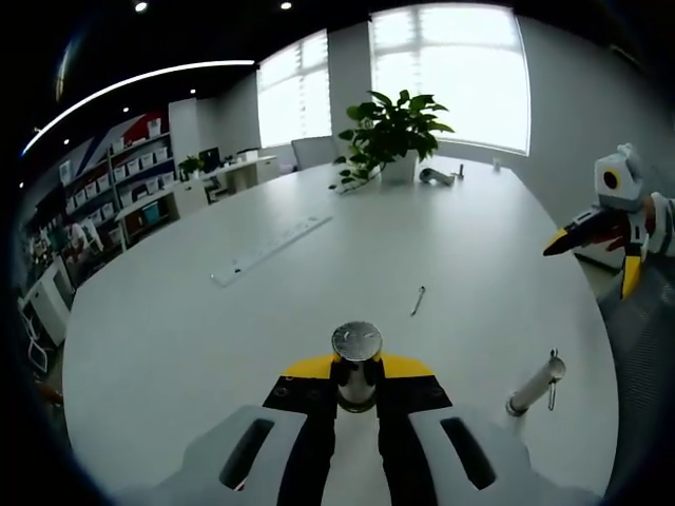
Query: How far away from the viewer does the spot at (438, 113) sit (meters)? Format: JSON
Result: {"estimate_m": 1.889}
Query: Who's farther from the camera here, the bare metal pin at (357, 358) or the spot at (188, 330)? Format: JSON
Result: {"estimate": "spot at (188, 330)"}
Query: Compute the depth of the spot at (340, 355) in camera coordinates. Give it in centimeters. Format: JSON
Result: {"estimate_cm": 7.9}
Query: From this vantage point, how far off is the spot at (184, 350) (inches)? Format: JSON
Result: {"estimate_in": 7.7}
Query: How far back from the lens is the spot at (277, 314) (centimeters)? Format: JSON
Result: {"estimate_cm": 25.6}
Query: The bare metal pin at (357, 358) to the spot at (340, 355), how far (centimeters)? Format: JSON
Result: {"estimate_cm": 0.7}
